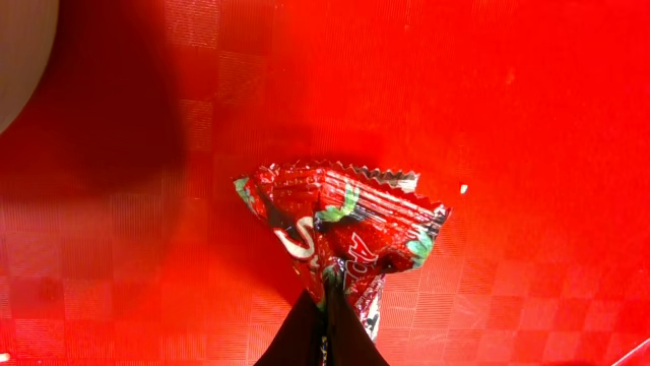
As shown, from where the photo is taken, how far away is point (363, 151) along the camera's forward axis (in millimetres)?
89

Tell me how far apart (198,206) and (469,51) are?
83mm

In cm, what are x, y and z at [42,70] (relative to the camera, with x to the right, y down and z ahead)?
(-6.5, -2.6, 7.5)

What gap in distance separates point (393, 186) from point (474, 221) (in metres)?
0.03

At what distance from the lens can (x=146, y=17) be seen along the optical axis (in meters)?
0.08

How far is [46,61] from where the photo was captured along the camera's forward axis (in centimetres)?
7.5

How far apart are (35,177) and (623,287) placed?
0.18 m

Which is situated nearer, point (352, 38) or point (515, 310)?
point (352, 38)

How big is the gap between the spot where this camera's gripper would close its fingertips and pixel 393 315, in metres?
0.02

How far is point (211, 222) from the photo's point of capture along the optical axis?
0.09m

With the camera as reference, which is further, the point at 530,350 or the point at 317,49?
the point at 530,350

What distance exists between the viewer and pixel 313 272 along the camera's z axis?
86 mm

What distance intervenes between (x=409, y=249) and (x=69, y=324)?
95mm

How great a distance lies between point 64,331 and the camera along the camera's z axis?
9.0 centimetres

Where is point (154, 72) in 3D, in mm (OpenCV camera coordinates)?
(-40, -26, 79)

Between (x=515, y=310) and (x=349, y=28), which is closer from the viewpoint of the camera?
(x=349, y=28)

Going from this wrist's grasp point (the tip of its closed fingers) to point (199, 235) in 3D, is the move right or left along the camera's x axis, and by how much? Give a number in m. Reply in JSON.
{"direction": "left", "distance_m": 0.033}

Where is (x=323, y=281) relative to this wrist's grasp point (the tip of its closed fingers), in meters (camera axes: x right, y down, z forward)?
(0.001, -0.009, -0.010)

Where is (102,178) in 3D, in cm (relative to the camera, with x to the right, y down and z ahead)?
(-5.5, -0.1, 8.2)

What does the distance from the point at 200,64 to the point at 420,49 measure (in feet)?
0.18

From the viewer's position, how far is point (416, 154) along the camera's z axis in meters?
0.09

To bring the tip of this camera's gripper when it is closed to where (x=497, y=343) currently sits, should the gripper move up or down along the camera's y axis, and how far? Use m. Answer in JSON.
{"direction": "down", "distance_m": 0.019}

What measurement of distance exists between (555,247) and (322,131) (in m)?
0.08

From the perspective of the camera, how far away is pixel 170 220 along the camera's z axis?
0.09m

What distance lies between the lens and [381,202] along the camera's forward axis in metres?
0.09
